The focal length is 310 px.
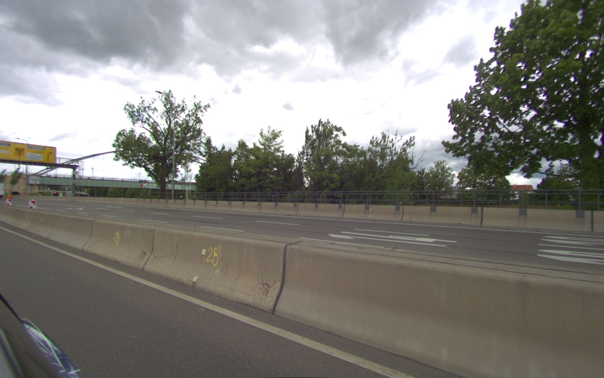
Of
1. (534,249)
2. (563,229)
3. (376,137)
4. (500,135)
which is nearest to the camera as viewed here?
(534,249)

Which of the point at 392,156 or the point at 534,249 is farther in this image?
the point at 392,156

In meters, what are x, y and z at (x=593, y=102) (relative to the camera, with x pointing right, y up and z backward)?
(12.80, 3.57, -13.56)

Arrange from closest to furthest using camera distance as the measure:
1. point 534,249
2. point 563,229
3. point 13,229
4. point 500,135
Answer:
point 534,249 → point 563,229 → point 13,229 → point 500,135

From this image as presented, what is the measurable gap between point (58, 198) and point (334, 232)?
58.9 meters

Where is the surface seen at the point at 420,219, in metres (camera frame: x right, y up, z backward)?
(5.92, -1.49, -15.09)

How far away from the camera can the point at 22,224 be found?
13704mm

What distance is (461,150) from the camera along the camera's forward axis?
1910 centimetres

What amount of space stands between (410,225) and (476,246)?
5872 millimetres

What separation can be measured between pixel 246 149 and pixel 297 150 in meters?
7.22

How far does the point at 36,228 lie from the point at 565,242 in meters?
18.1

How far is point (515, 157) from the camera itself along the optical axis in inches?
698

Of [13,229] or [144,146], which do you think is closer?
[13,229]

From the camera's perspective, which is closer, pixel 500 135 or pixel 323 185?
pixel 500 135

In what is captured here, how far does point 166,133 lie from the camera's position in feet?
153

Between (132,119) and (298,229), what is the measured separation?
4157 centimetres

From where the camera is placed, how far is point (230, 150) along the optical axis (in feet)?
119

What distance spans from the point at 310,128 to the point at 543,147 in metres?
18.9

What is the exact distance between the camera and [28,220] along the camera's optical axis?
43.4 ft

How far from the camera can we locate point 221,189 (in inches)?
1263

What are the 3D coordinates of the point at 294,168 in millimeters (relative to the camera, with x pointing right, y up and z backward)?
(-295, 1995, -32187)

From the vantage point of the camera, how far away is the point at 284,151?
30.3 m

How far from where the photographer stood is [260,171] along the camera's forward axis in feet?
93.8
